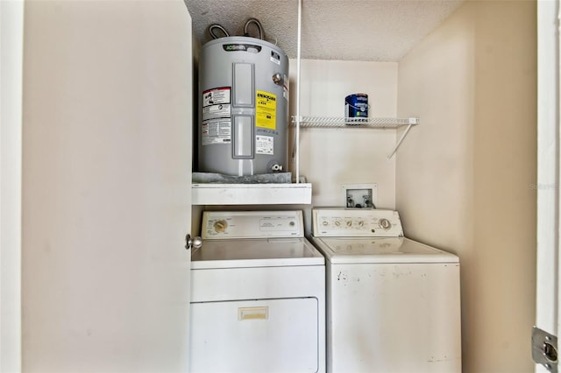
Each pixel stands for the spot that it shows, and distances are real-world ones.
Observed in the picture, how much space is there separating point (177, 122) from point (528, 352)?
147cm

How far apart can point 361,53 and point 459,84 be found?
0.75 metres

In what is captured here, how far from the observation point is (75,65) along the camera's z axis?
0.39 meters

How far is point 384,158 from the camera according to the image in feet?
5.78

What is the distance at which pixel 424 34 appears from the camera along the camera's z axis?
1383mm

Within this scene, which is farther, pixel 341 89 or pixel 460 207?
pixel 341 89

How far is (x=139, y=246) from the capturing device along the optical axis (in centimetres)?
58

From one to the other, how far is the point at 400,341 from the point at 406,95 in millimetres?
1504

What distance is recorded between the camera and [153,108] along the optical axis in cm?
65

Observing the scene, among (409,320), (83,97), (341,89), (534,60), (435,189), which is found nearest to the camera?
(83,97)

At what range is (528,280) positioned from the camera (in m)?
0.80

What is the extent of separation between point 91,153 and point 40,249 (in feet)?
0.58

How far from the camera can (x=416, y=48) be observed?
58.9 inches

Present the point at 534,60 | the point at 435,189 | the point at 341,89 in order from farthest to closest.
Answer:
the point at 341,89 > the point at 435,189 > the point at 534,60

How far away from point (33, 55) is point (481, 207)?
1.42 metres

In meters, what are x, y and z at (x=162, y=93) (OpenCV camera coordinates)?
(-0.37, -0.29, 0.71)

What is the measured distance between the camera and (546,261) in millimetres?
461

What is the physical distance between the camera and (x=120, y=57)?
19.7 inches

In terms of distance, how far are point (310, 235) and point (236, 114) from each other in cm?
92

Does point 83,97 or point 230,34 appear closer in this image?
point 83,97

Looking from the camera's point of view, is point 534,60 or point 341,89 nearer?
point 534,60

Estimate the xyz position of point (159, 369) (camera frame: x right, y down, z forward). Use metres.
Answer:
(-0.36, 0.54, 0.67)

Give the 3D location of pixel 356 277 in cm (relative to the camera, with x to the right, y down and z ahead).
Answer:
(33, 40, 99)
